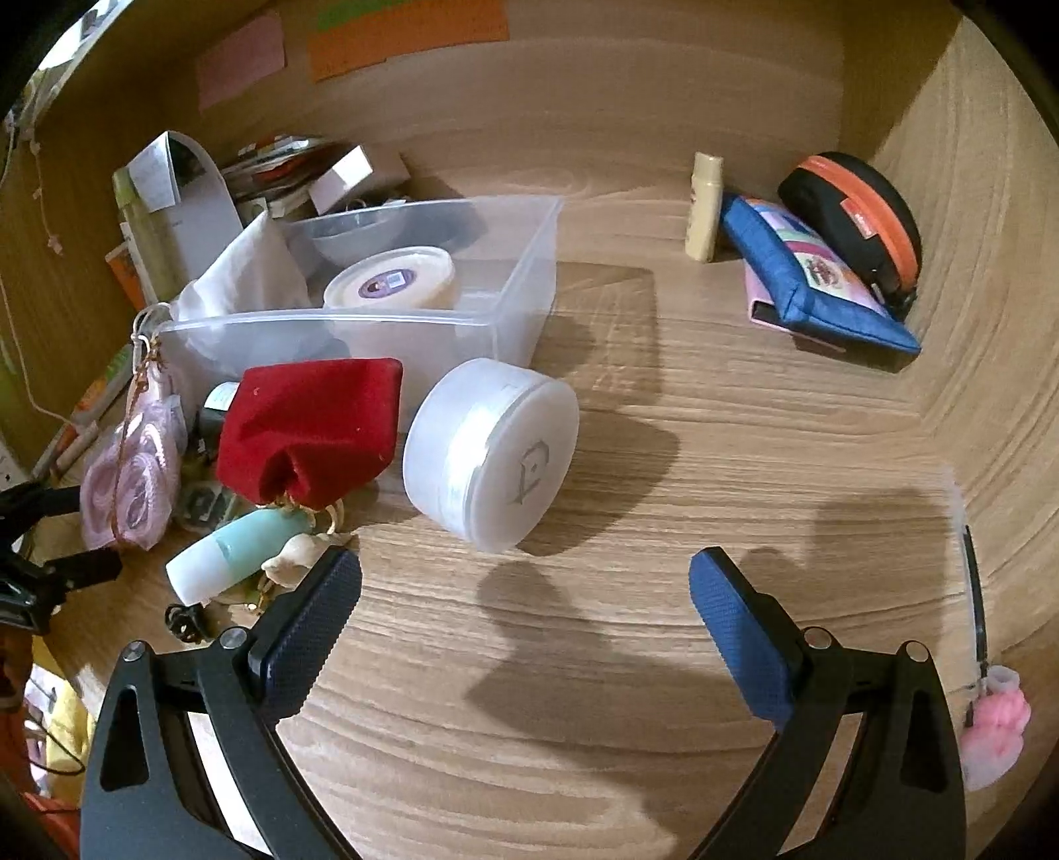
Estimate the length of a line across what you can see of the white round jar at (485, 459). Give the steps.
True span ≈ 5.7 cm
Opposite edges: (458, 538), (518, 367)
Span in the image = √((518 − 458)² + (538 − 367)²) = 181 px
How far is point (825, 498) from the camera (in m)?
0.156
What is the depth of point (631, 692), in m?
0.115
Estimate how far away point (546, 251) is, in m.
0.210
